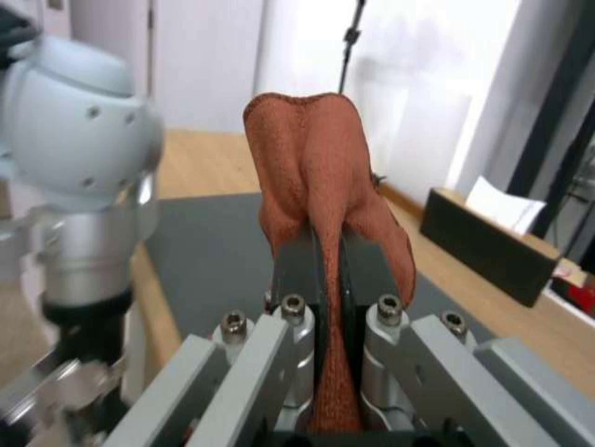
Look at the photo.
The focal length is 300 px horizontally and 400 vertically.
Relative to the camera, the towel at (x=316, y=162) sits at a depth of 0.14 metres.
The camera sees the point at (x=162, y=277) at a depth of 0.37 metres.
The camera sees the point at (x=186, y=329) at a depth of 0.31 metres.
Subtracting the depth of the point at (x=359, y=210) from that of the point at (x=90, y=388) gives 0.08 metres.
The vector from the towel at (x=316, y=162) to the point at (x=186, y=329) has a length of 0.23 metres.
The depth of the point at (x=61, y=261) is 0.22 metres.
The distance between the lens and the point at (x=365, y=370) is 0.09 metres.
